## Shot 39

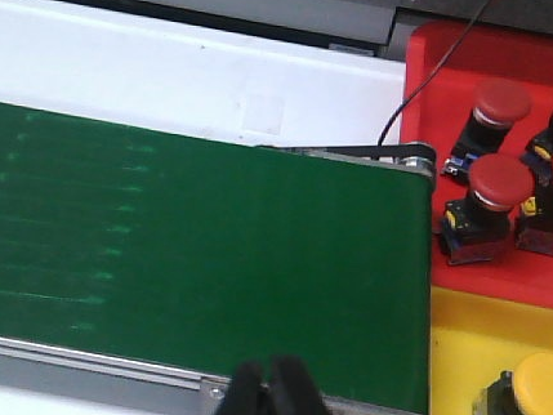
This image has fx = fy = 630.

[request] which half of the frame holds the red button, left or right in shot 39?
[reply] right
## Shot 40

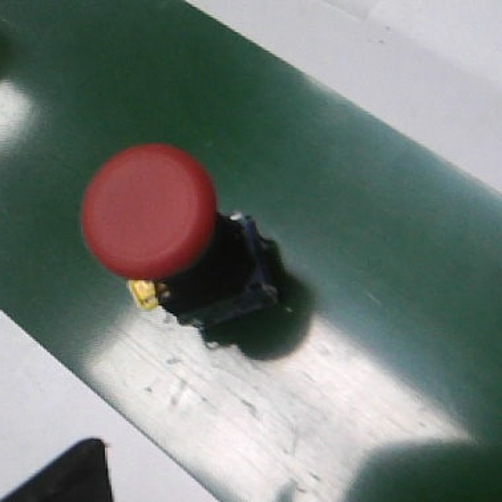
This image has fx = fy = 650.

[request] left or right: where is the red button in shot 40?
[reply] left
